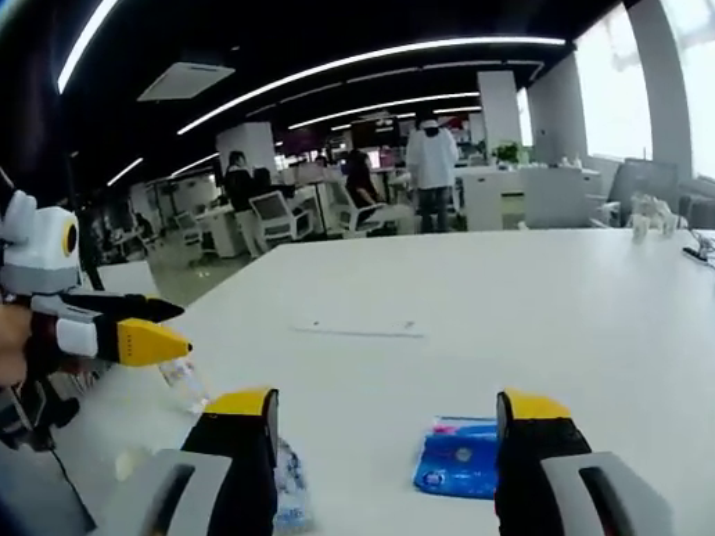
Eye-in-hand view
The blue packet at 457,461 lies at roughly 25 cm from the camera.
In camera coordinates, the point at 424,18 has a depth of 251 cm.
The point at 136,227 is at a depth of 472 cm.
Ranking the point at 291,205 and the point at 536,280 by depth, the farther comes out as the point at 291,205.
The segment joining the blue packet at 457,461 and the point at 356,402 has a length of 17 cm.
